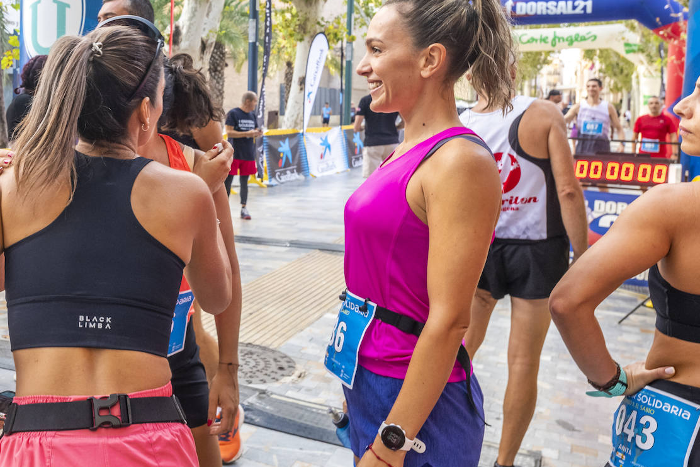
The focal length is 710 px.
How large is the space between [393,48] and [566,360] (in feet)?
13.5

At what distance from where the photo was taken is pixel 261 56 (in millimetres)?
35433

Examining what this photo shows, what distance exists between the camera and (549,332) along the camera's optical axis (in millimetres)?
5972

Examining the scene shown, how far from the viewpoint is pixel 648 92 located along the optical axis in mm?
21833

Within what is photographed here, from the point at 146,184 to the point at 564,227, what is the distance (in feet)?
8.10

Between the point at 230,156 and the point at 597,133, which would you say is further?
the point at 597,133

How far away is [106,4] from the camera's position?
9.69 ft

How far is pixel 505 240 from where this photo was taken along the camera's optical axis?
345 cm

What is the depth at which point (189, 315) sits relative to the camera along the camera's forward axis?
7.84 ft

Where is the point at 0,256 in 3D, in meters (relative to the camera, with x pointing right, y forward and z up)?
(-0.84, 1.67, -0.05)

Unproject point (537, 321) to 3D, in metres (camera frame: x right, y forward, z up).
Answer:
(0.86, 3.32, -0.41)

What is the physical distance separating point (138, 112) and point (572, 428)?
11.1ft

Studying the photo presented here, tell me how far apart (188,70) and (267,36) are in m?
11.6

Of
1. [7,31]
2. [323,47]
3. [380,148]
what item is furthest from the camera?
[7,31]

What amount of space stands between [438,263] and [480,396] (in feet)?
1.52

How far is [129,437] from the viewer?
4.55ft

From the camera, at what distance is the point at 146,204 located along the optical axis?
1.45 meters

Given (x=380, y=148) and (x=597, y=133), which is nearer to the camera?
(x=380, y=148)

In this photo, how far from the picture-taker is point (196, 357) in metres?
2.36

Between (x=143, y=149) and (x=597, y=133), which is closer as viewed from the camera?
(x=143, y=149)

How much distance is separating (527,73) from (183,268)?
4607 cm

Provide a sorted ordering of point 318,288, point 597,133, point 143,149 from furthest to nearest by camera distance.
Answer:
1. point 597,133
2. point 318,288
3. point 143,149

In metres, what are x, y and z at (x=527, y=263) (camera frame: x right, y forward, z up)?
(0.83, 3.36, -0.14)
